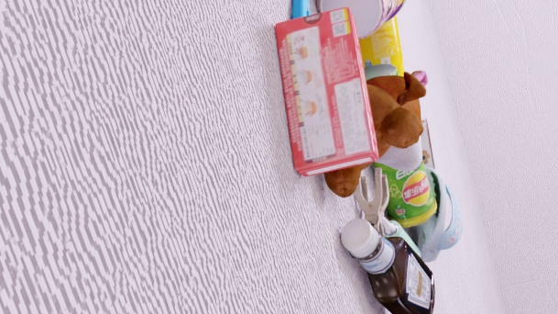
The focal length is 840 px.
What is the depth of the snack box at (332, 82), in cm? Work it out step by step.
Opposite edges: (310, 15), (337, 169)
Actual size across the line of sight ≈ 14.6 cm
Size in the image = √((337 − 310)² + (169 − 15)²) = 156 px
Depth = focal length × actual size / size in the image = 840 × 14.6 / 156 = 78.6 cm
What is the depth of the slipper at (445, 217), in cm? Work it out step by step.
Opposite edges: (449, 187), (425, 262)
Actual size across the line of sight ≈ 12.1 cm
Size in the image = √((449 − 425)² + (262 − 187)²) = 79 px
Depth = focal length × actual size / size in the image = 840 × 12.1 / 79 = 128.7 cm
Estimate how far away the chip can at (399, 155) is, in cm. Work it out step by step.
Opposite edges: (393, 74), (414, 232)
Actual size across the line of sight ≈ 21.4 cm
Size in the image = √((414 − 393)² + (232 − 74)²) = 159 px
Depth = focal length × actual size / size in the image = 840 × 21.4 / 159 = 113.1 cm
